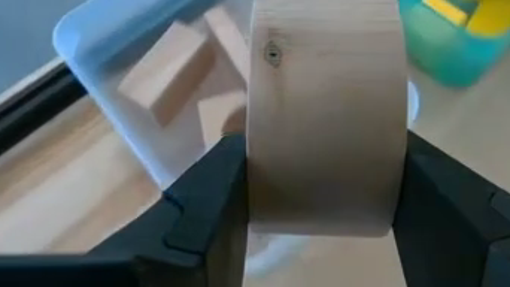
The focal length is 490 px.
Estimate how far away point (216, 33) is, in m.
0.31
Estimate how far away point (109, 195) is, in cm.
29.1
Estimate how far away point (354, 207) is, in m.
0.10
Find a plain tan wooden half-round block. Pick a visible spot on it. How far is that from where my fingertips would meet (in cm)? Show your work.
Where the fingertips would meet: at (316, 157), depth ≈ 11.0 cm
Plain tan wooden half-round block: at (325, 130), depth ≈ 9.1 cm
Forward = object depth − fingertip depth = 9.1 − 11.0 = -1.9 cm
Right of the fingertips ≈ 0.0 cm
Down from the fingertips ≈ -0.8 cm
Distance = √(forward² + right² + down²) = √((-1.9)² + 0.0² + (-0.8)²) = 2.1 cm
